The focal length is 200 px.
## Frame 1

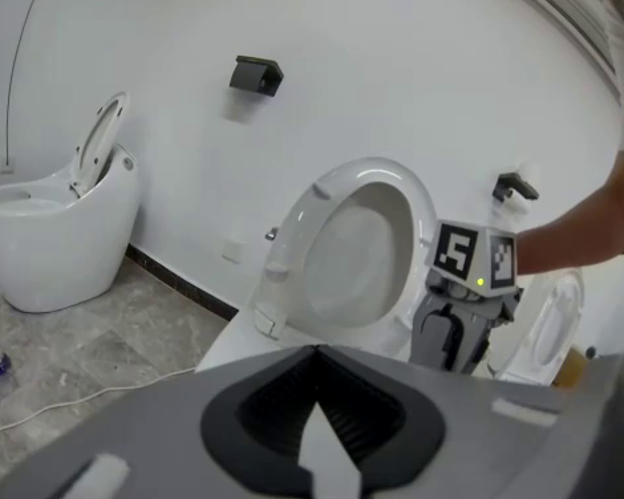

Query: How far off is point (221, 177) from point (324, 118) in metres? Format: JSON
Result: {"answer_m": 0.475}
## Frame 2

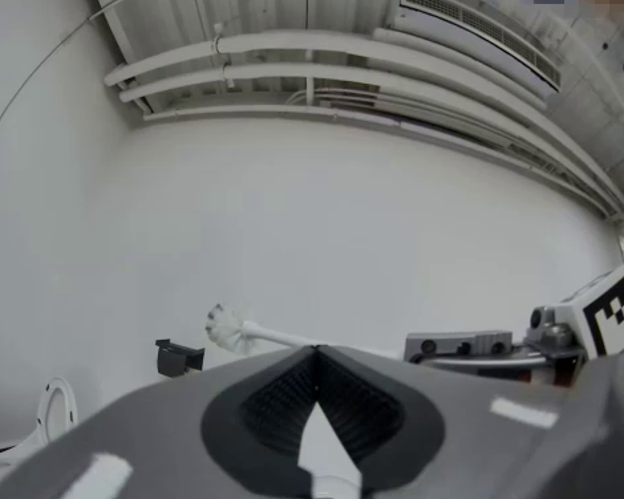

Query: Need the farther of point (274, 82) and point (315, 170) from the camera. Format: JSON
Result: {"answer": "point (274, 82)"}
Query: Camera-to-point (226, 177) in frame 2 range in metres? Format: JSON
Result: {"answer_m": 0.999}
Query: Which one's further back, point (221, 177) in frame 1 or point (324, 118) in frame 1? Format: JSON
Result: {"answer": "point (221, 177) in frame 1"}
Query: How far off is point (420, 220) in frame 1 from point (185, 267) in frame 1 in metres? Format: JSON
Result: {"answer_m": 0.994}
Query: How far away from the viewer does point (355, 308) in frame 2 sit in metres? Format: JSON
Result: {"answer_m": 0.796}
